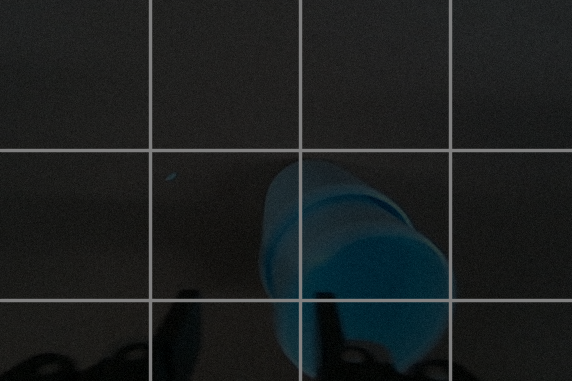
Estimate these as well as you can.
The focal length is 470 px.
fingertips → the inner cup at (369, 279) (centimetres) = 6.9
